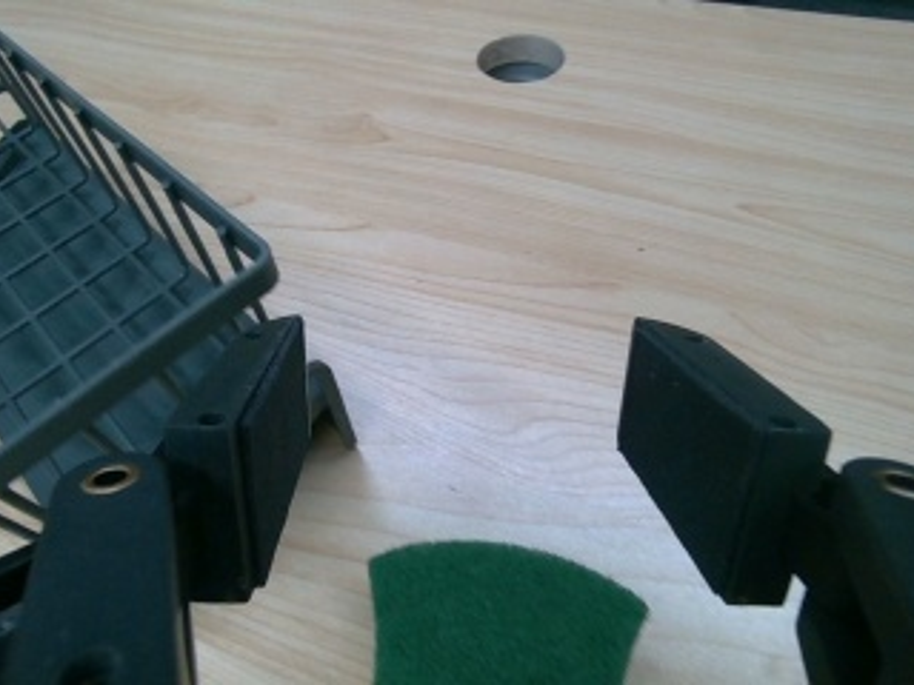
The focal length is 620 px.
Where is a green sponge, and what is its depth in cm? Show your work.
Location: (495, 615)
Opposite edges: (375, 613), (646, 613)
Apparent span = 646 - 375 = 271 px
Physical span ≈ 7.0 cm
Depth = focal length · physical span / apparent span = 620 · 7.0 / 271 = 16.0 cm
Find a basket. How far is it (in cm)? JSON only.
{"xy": [41, 281], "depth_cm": 24.9}
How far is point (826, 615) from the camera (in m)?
0.067
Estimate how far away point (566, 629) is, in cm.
15.8
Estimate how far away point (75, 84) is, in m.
0.390
